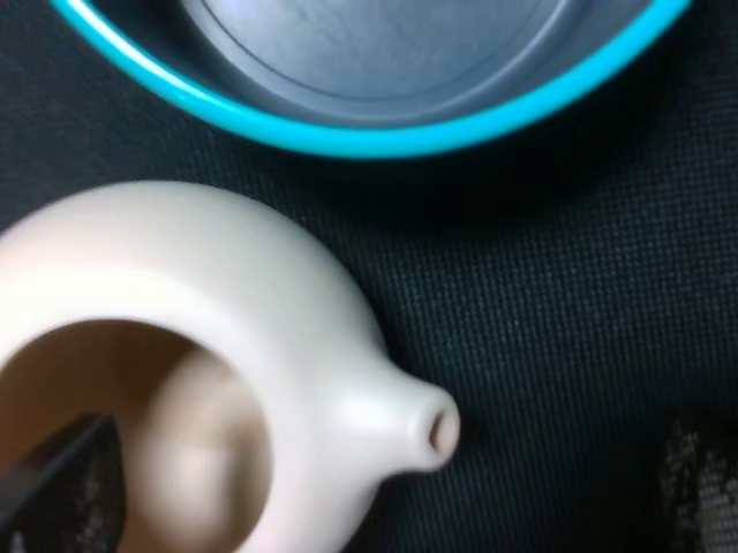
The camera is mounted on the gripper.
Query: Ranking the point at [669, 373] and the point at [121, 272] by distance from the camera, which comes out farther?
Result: the point at [669, 373]
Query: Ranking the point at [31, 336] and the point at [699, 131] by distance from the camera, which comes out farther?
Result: the point at [699, 131]
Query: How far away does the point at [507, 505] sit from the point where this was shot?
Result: 18.1 centimeters
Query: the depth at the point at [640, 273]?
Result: 17.0 centimeters
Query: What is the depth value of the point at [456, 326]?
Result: 17.3 centimeters
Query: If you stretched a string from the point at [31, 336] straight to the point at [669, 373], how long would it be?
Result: 14.2 centimeters
